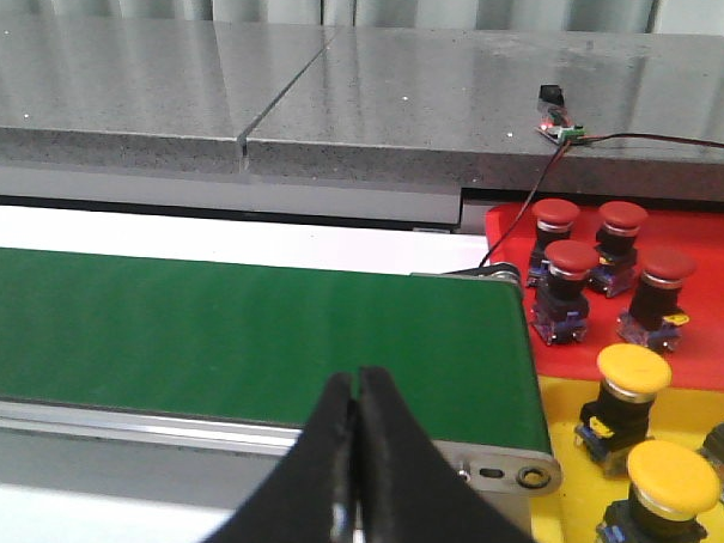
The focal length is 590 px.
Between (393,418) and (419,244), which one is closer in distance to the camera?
(393,418)

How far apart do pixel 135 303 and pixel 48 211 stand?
35.3 cm

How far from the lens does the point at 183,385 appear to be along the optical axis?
1.074 ft

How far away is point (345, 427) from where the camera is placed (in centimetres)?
9.0

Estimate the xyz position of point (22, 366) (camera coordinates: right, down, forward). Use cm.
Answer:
(-19.5, 5.4, 34.0)

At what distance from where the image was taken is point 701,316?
1.605 feet

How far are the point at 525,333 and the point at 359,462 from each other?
0.299 metres

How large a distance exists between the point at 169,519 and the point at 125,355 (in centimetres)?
9.6

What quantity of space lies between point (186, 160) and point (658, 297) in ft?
1.475

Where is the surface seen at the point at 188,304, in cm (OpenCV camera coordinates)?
(-11.6, 2.2, 39.3)

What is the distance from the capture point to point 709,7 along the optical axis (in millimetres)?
1029

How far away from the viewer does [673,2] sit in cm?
103.4

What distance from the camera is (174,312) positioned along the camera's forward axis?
38.5 centimetres

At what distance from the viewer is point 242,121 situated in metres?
0.625

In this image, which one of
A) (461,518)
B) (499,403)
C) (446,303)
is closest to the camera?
(461,518)

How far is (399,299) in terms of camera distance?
1.308 feet

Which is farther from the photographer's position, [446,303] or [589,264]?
[589,264]

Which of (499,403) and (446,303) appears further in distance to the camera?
(446,303)

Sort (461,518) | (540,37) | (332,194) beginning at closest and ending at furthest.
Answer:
1. (461,518)
2. (332,194)
3. (540,37)

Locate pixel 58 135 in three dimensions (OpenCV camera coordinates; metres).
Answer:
(-0.314, -0.140, 0.605)

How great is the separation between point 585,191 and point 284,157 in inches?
11.55

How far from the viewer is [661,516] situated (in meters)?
0.270

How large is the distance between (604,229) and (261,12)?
0.908m
